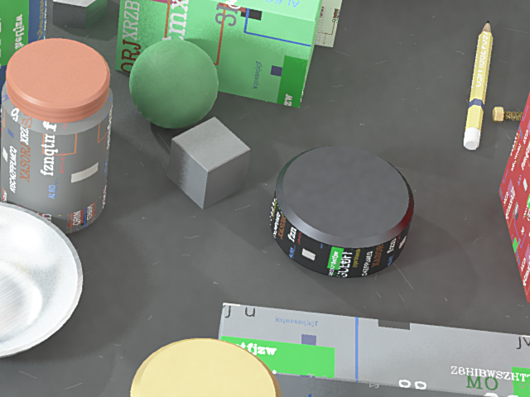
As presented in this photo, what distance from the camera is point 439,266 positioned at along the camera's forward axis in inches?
41.62

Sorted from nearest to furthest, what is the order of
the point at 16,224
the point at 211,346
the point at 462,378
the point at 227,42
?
the point at 211,346 < the point at 462,378 < the point at 16,224 < the point at 227,42

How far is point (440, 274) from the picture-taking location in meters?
1.053

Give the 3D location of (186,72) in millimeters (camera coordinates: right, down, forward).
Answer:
(-49, -78, 1073)

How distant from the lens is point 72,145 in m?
0.978

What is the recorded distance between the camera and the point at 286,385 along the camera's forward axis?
0.945 meters

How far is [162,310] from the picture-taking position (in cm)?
100.7

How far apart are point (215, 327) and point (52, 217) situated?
11.7cm

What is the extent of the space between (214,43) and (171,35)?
0.029 m

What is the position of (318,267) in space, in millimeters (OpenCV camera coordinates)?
(32, 41, 1033)

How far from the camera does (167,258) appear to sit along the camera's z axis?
1036 mm

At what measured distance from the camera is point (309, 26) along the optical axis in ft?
3.569

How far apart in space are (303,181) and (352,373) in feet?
0.486

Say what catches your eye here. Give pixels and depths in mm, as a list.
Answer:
- ball (173, 83): 1071 mm
- block (209, 162): 1046 mm

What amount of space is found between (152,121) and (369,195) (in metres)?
0.151

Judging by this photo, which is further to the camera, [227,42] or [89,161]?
[227,42]

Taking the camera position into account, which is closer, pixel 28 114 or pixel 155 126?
pixel 28 114

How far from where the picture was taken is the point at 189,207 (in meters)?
1.066
